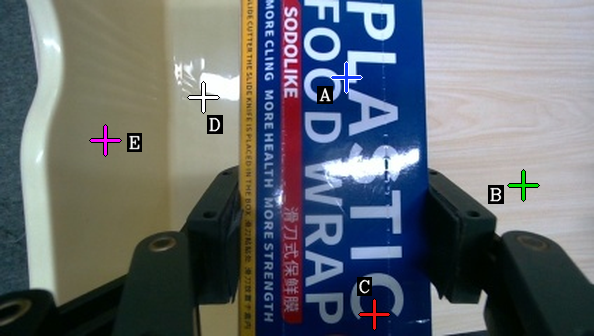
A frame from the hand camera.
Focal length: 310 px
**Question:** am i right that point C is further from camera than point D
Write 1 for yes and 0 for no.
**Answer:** 0

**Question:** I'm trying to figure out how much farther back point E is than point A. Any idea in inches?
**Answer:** 3.2 inches

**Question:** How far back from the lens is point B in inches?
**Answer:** 13.3 inches

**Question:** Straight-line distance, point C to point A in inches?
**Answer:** 2.6 inches

